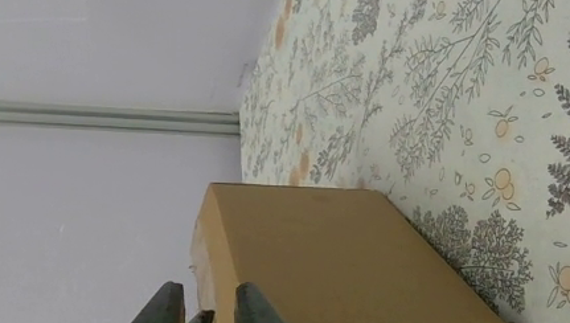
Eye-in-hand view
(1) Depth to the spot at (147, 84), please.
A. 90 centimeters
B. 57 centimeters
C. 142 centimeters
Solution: A.
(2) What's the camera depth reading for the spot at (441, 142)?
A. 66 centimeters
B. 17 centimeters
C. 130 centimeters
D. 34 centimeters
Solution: D.
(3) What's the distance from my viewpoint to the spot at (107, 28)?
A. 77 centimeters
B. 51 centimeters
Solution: A.
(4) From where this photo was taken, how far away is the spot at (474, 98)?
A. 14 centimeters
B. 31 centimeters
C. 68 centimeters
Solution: B.
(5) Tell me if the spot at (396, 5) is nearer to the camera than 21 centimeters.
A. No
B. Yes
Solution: A.
